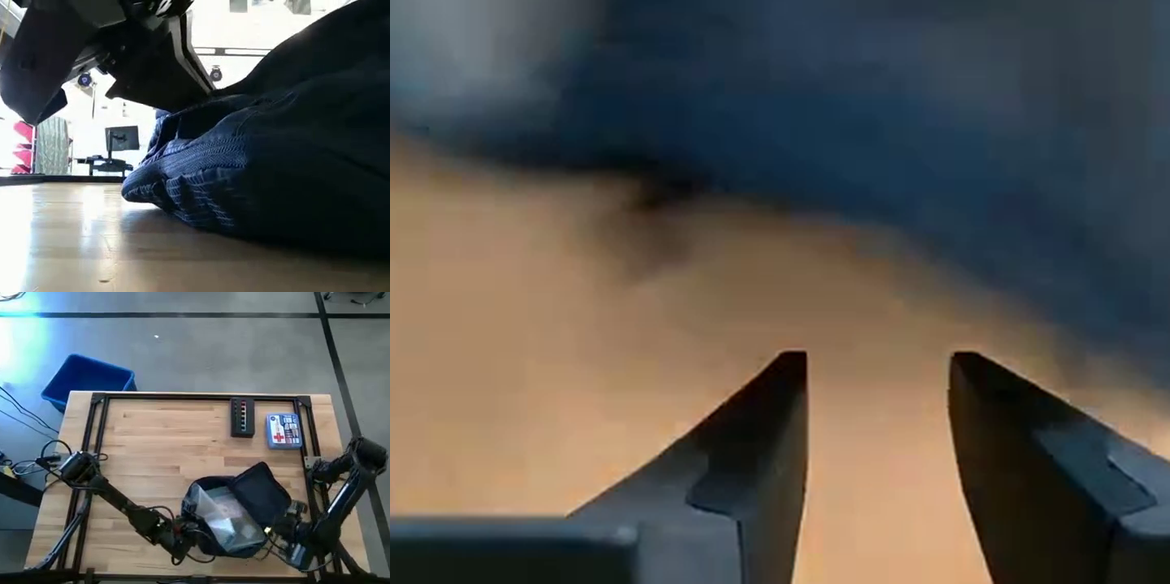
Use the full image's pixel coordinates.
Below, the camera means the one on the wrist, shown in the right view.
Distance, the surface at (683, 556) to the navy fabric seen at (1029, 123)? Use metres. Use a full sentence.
A straight line from the surface at (683, 556) to the navy fabric seen at (1029, 123) would be 0.148 metres long.

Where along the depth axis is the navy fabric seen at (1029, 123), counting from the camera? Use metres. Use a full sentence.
The estimated depth of the navy fabric seen at (1029, 123) from the camera is 0.160 metres.

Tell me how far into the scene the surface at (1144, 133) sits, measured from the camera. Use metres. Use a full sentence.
Seen from the camera, the surface at (1144, 133) lies at a depth of 0.162 metres.

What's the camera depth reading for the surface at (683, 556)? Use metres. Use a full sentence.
The surface at (683, 556) appears at a camera distance of 0.042 metres.

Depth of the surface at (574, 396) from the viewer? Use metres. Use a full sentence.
The camera sees the surface at (574, 396) at a depth of 0.159 metres.

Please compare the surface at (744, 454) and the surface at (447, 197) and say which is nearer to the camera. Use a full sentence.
Of the surface at (744, 454) and the surface at (447, 197), the camera is closer to the surface at (744, 454).

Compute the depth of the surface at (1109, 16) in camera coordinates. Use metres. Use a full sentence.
Along the camera's viewing axis, the surface at (1109, 16) is 0.156 metres out.

